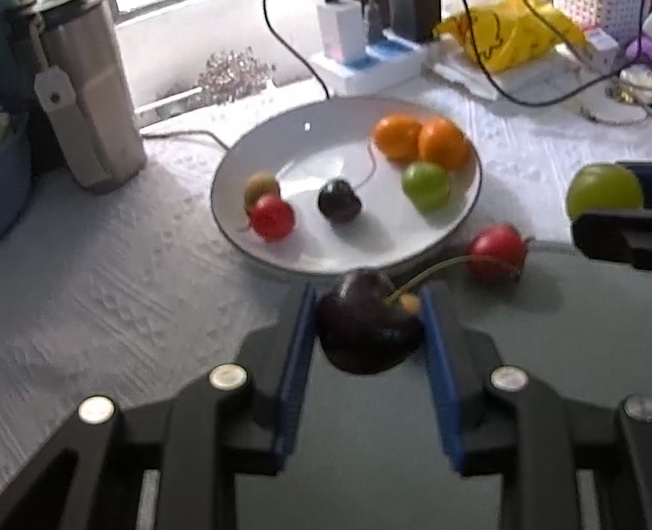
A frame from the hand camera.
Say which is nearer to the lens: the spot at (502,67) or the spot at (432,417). spot at (432,417)
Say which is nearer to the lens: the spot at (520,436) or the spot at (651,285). spot at (520,436)
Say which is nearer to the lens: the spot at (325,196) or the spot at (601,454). spot at (601,454)
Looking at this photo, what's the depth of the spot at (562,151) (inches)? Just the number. 11.9
